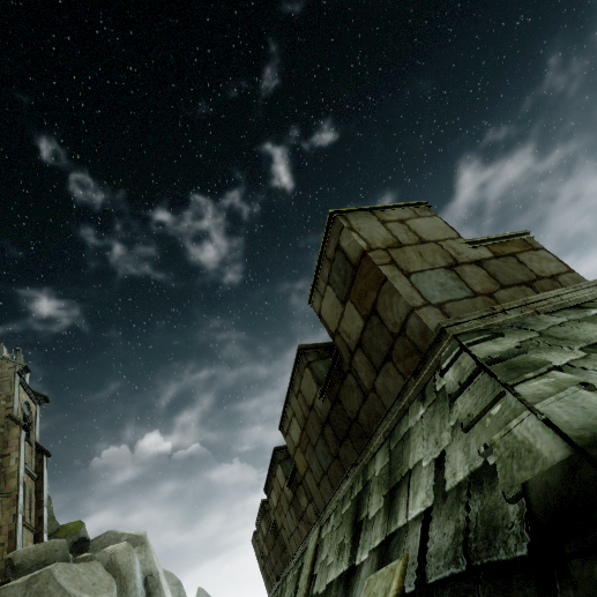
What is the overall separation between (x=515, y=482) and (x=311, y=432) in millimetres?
4722

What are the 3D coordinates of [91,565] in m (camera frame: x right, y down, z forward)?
(-11.04, 14.32, 19.22)

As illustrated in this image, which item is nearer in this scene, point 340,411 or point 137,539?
point 340,411

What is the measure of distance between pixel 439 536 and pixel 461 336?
3.81ft

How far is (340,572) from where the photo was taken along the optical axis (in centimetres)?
356

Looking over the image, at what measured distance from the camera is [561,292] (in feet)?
10.7

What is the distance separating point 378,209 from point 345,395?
222 centimetres

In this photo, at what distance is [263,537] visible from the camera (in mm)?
11227

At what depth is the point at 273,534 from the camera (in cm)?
988

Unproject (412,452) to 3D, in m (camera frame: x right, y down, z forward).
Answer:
(0.83, 1.11, 2.59)

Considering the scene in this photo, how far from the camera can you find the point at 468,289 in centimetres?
337

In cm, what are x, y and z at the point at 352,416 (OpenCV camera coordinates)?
(66, 142, 436)

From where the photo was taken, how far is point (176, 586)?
6455cm

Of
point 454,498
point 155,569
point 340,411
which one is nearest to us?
point 454,498

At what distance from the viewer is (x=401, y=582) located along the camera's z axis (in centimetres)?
196

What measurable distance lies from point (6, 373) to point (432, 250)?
31433 millimetres

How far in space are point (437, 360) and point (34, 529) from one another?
30.0 metres

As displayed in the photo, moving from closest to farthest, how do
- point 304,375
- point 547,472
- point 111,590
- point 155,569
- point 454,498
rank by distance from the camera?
point 547,472, point 454,498, point 304,375, point 111,590, point 155,569

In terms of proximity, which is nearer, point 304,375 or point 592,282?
point 592,282

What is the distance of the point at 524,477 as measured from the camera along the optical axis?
4.16 ft

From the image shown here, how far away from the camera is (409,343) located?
3.13 m

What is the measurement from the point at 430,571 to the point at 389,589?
462mm

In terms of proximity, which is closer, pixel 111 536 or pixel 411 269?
pixel 411 269
